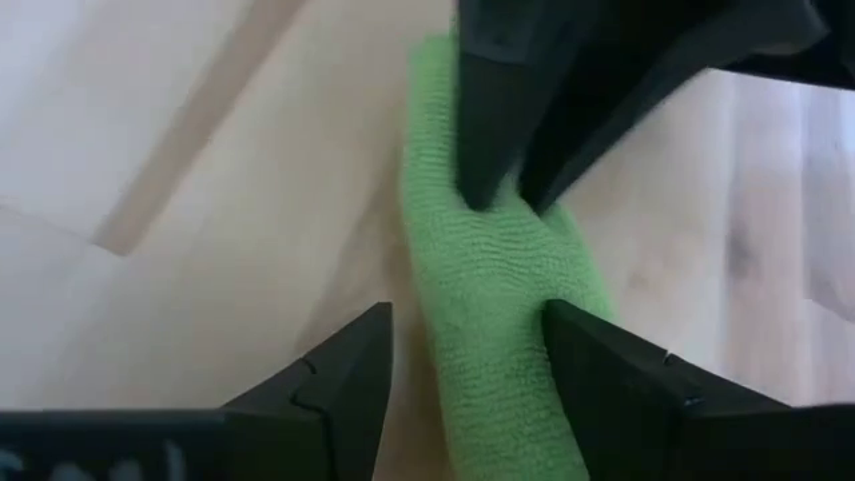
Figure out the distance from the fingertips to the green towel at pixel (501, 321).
approx 0.8 centimeters
